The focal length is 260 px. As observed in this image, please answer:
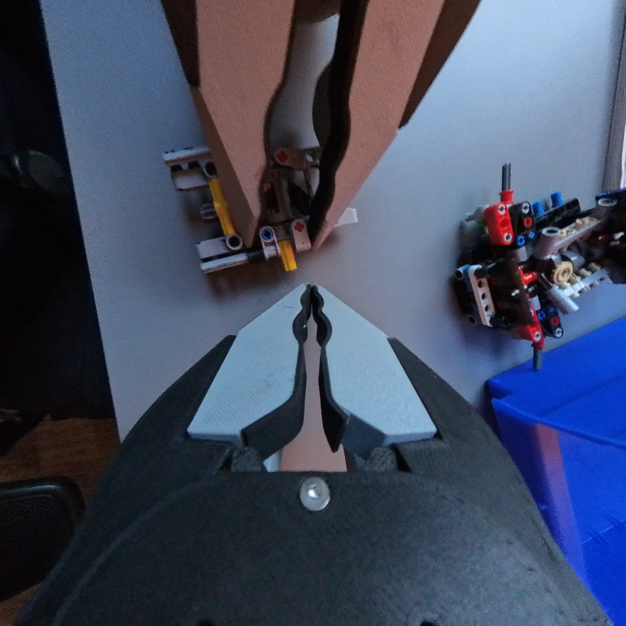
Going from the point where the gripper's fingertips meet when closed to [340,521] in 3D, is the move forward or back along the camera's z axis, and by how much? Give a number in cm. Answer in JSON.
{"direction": "back", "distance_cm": 10.7}

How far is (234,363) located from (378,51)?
0.11m

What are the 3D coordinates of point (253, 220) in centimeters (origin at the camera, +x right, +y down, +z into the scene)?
(-2.5, -4.0, 11.3)

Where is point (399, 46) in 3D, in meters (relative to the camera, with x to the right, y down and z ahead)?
(0.027, -0.084, 0.083)

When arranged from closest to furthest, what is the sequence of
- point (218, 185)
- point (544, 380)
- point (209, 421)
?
point (209, 421), point (218, 185), point (544, 380)

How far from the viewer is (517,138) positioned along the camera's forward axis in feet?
0.55

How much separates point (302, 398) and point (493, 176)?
0.19 metres

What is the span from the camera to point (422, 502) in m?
0.05

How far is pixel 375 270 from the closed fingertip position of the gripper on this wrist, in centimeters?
4.3

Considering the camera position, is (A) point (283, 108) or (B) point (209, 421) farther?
(A) point (283, 108)

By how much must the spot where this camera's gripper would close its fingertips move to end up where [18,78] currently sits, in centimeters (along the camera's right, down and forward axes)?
(-20.9, -15.3, 3.4)

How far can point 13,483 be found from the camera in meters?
0.18

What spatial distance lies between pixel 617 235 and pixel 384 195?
132 mm

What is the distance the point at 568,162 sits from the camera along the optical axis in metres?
0.18

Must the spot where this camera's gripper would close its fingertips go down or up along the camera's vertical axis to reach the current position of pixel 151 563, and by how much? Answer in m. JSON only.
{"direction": "down", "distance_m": 0.053}

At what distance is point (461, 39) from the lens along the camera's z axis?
153mm

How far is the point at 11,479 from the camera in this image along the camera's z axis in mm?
791

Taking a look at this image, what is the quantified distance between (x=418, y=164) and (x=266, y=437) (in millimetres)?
171

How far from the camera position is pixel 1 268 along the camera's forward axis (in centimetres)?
17.3

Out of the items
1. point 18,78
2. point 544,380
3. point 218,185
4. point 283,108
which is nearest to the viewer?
point 218,185

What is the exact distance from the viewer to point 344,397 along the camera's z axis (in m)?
0.07

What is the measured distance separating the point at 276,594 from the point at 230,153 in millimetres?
112

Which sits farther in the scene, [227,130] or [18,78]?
[18,78]

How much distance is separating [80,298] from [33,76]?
0.17 meters

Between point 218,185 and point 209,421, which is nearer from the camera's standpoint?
point 209,421

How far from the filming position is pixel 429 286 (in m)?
0.17

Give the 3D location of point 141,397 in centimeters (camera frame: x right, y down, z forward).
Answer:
(-9.9, 4.9, 15.2)
